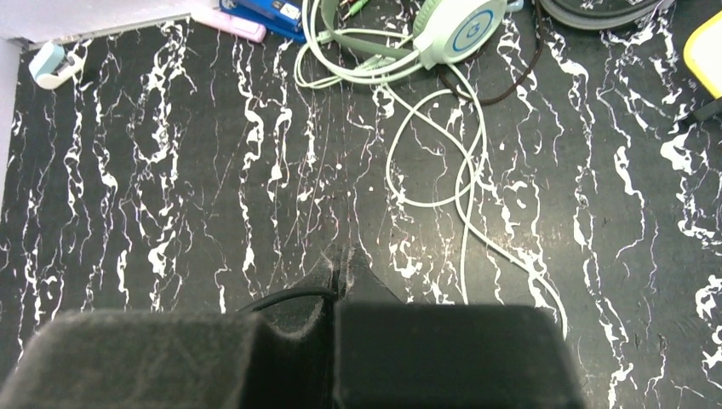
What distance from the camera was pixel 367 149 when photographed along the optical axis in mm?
444

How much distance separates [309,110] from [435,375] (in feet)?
1.53

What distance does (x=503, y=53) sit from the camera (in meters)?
0.44

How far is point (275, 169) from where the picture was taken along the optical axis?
462mm

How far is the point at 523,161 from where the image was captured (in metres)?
0.41

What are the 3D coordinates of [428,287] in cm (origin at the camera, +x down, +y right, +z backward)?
(8.6, 7.3, -40.2)

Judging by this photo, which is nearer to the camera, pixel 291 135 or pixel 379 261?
pixel 379 261

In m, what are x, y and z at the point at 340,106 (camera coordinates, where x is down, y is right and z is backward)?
(-0.128, -0.027, -0.462)

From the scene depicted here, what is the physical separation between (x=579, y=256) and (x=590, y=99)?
0.18 metres

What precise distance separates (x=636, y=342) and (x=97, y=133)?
2.328 ft

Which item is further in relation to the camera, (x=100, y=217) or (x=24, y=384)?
(x=100, y=217)

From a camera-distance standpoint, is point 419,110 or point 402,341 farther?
point 419,110

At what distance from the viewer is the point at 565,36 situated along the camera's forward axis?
1.397 ft

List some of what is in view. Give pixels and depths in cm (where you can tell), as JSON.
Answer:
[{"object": "thin black cable", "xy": [285, 296]}, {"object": "mint-green headset", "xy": [455, 30], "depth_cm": 36.9}]

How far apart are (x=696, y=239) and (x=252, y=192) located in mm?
482

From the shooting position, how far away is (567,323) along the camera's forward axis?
1.217ft

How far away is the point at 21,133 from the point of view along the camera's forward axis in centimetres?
54.9

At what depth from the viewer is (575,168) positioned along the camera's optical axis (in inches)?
15.63
